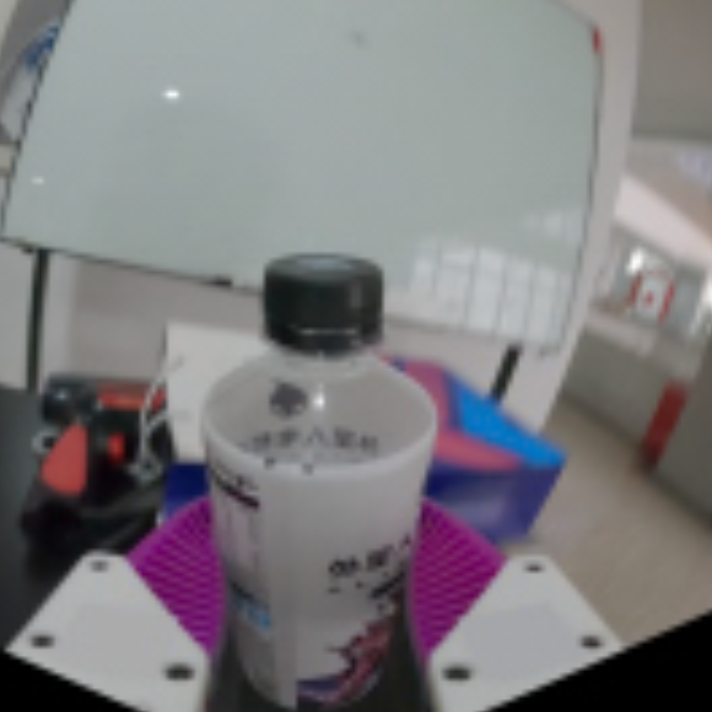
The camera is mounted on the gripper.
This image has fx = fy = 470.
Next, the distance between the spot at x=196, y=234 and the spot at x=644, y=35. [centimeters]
Approximately 372 centimeters.
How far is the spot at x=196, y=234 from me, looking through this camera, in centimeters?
Roughly 73 centimeters.
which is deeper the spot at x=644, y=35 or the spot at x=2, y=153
The more distant is the spot at x=644, y=35.
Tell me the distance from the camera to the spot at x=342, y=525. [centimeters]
Its depth is about 10 centimeters.
